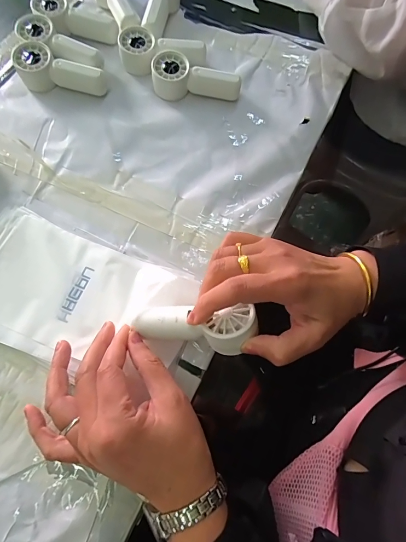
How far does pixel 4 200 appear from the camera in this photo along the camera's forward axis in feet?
1.203

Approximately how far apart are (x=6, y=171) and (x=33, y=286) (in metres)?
0.149

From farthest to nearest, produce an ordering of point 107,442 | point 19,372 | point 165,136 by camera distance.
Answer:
point 165,136
point 19,372
point 107,442

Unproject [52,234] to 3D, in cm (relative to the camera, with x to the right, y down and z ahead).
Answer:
(-15.8, -3.9, 35.0)

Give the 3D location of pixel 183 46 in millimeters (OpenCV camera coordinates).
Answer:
(-25, -285, 421)

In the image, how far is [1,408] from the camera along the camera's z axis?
11.52 inches

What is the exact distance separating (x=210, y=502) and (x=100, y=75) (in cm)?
45.6

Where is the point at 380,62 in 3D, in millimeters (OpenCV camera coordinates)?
(233, -274, 435)

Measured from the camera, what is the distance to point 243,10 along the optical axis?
0.500 m

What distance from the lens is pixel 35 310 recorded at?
0.320m

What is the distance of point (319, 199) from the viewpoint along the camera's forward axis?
120.2 centimetres

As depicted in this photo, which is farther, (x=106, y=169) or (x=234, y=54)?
(x=234, y=54)

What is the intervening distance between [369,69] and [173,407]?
0.498m

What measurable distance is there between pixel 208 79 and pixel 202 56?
50 mm

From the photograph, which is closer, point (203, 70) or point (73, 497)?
point (73, 497)

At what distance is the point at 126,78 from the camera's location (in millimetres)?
438

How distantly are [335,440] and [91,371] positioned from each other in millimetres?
237

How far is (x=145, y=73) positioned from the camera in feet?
1.429

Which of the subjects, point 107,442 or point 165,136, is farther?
point 165,136

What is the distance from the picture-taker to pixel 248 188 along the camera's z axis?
0.383m

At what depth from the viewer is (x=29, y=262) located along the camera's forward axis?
33.8 cm

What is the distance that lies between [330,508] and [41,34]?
0.611 m

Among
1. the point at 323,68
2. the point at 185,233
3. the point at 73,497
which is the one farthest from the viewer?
the point at 323,68
